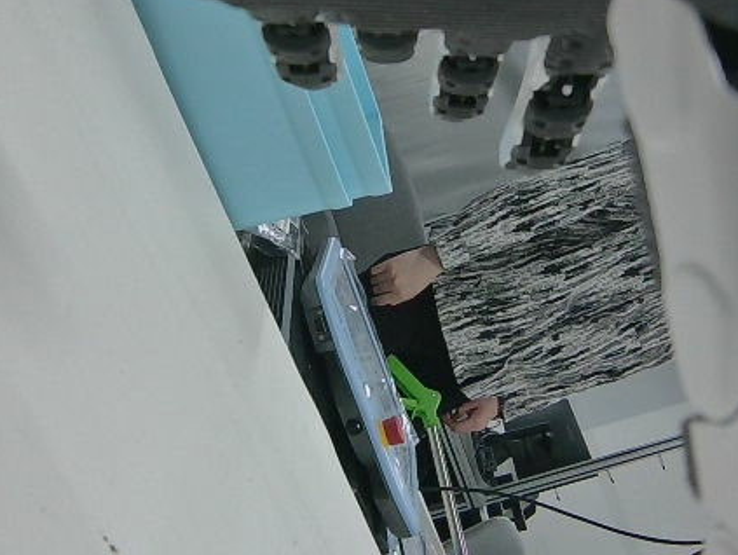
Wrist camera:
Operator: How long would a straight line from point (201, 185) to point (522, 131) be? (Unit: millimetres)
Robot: roughly 381 millimetres
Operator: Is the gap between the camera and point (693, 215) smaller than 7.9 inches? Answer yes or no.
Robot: yes
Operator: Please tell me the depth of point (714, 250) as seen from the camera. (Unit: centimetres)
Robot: roughly 9.1 centimetres
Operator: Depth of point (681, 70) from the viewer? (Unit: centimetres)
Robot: roughly 8.2 centimetres
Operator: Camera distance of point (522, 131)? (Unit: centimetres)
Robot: roughly 20.5 centimetres
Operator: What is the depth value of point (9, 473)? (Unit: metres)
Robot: roughly 0.269 metres
